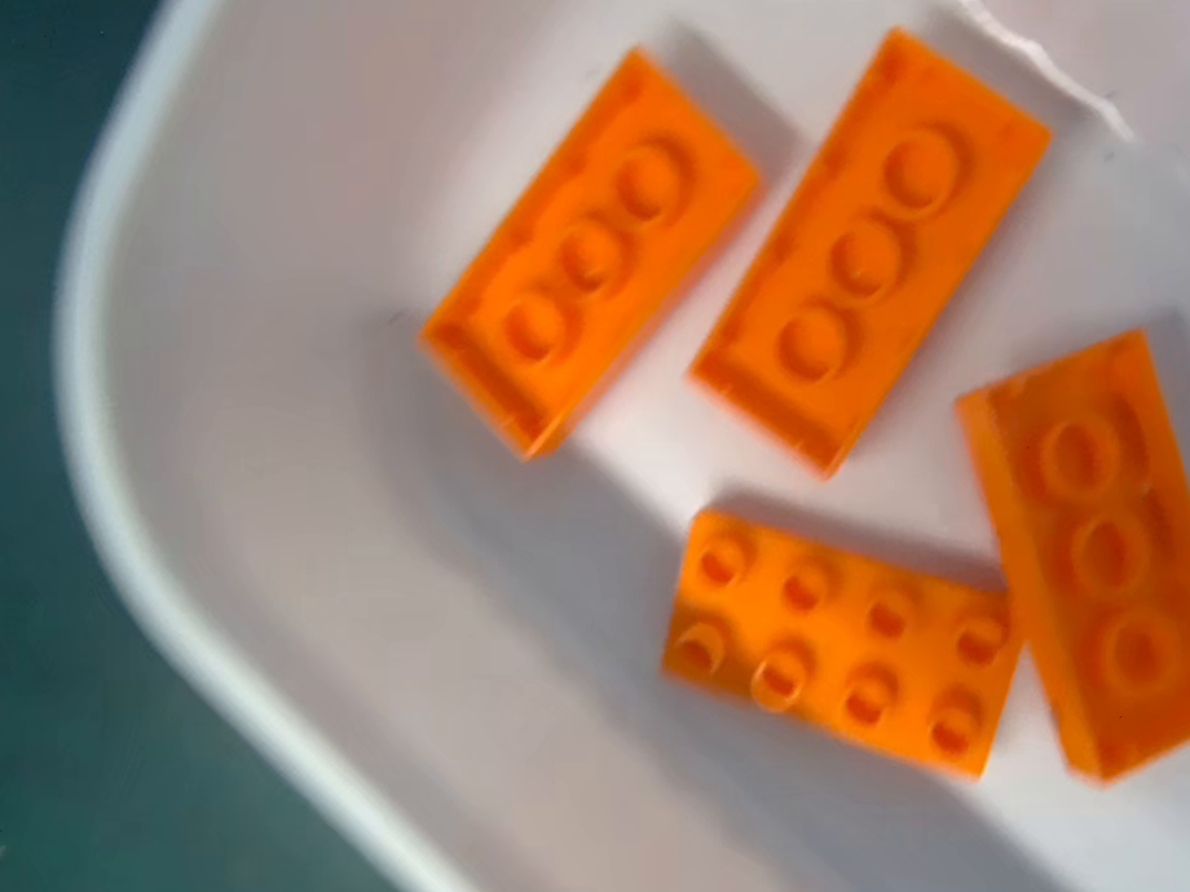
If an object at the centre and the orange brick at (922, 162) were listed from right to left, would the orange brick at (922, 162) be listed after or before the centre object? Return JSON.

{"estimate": "before"}

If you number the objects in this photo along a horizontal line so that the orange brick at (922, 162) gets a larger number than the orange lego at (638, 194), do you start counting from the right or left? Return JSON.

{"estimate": "left"}

